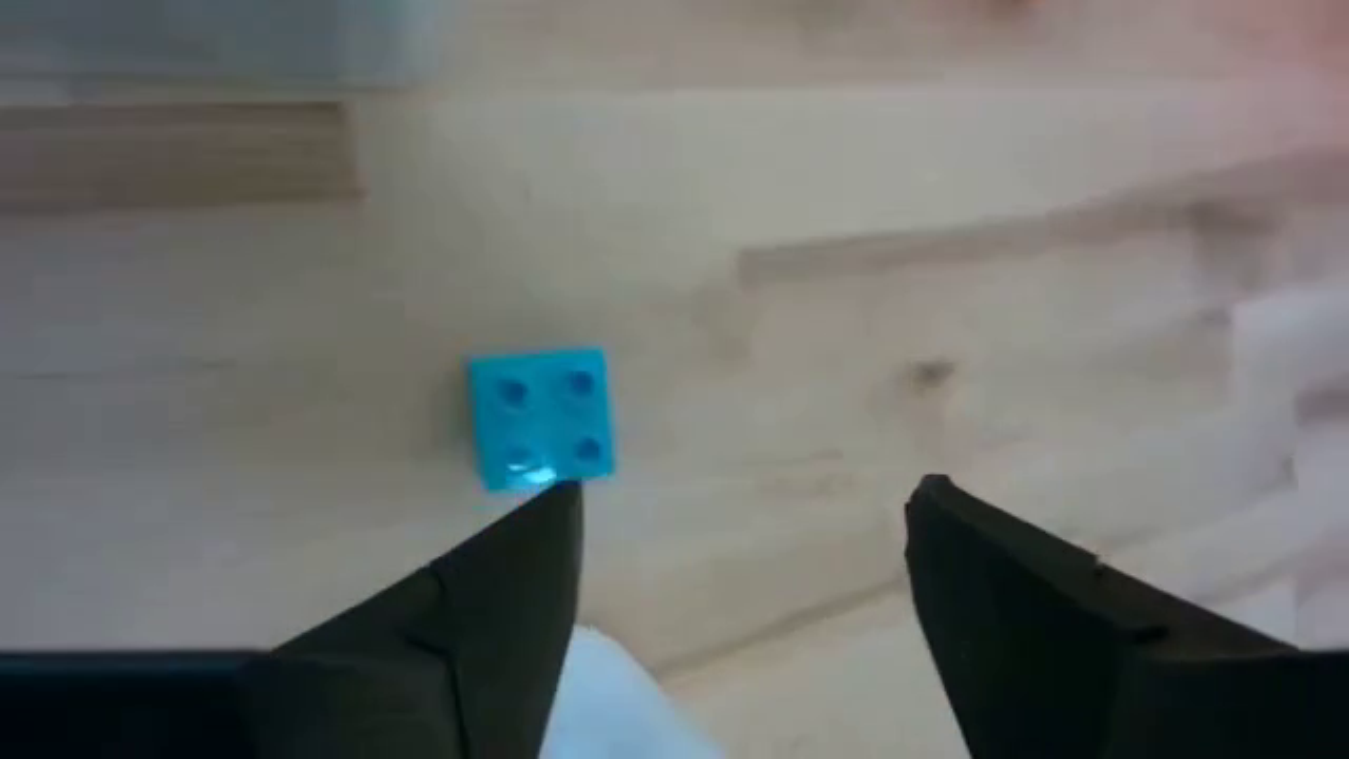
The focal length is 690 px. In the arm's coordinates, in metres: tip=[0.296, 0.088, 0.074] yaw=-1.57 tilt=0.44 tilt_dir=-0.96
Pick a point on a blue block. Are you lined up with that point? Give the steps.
Blue block: at (540, 391)
Where the gripper would land: (606, 426)
Error right in the picture ~ -0.022 m
Error up in the picture ~ 0.013 m
Picture right, in the arm's axes = (cos(yaw), sin(yaw)) = (cos(-1.57), sin(-1.57)) = (0.001, -1.000)
Picture up, in the arm's axes = (-sin(yaw), cos(yaw)) = (1.000, 0.001)
Move = error right * picture right + error up * picture up = -0.022 * (0.001, -1.000) + 0.013 * (1.000, 0.001) = (0.013, 0.022) m
New position = tip + move = (0.296, 0.088) + (0.013, 0.022) = (0.309, 0.110) m
Distance to move = sqrt(0.013**2 + 0.022**2) = 0.026 m
Lined up (within 0.02 m)? 0.026 >= 0.02, so no
